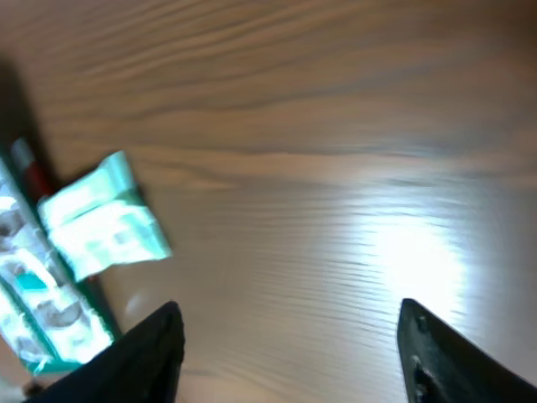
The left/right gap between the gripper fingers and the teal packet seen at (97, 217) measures 0.148 metres to the left.
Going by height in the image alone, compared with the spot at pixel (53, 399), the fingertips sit higher.
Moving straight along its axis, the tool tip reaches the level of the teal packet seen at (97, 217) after 0.179 metres.
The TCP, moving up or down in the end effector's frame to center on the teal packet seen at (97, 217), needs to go 0.060 metres down.
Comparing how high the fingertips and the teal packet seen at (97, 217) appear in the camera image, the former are lower.
